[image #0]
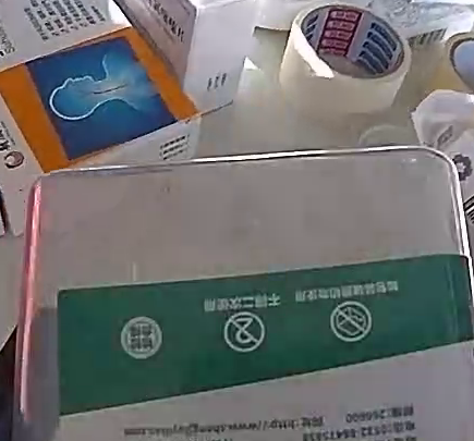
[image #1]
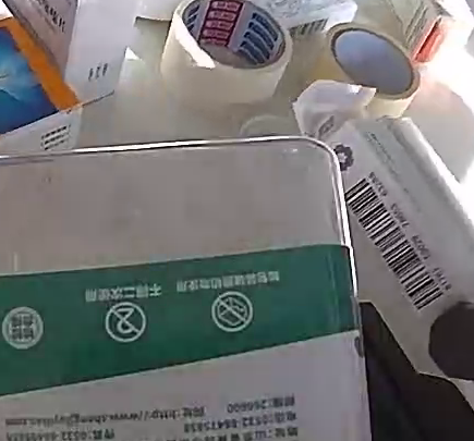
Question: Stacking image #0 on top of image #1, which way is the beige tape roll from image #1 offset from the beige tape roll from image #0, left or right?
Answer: Left

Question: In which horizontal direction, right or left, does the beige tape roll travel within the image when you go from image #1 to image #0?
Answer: Right

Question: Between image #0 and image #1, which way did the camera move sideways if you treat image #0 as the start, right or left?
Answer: Right

